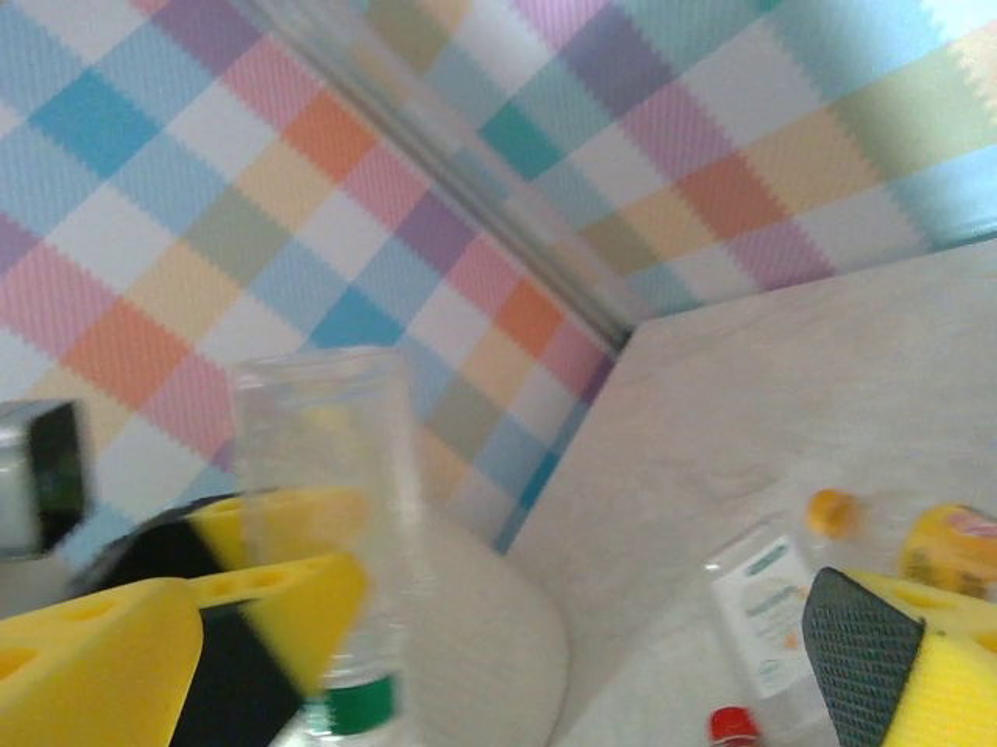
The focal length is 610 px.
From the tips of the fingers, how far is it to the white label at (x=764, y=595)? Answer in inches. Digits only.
13.6
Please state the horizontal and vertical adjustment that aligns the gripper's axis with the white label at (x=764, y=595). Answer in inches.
right 6.6, down 8.5
